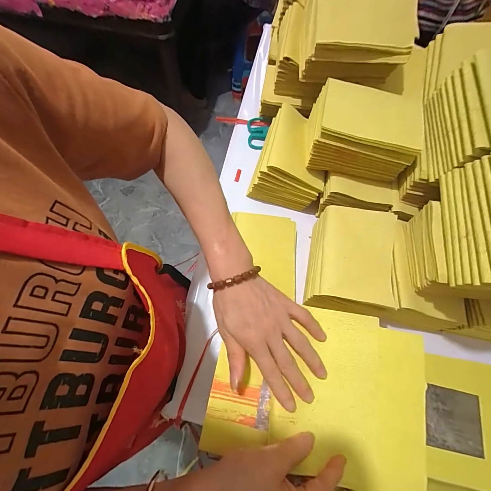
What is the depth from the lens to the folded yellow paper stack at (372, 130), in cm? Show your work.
Edges: (308, 130), (423, 130)
Physical span across the line of sight: about 20.2 cm
Span in the image = 423 - 308 = 115 px
Focal length: about 260 px
Distance from the camera = focal length * physical span / span in the image = 260 * 20.2 / 115 = 45.7 cm
